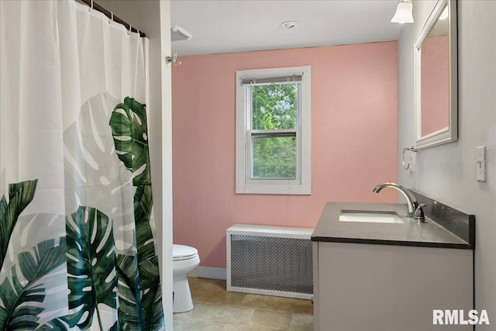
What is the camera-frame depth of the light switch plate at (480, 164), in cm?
114.4
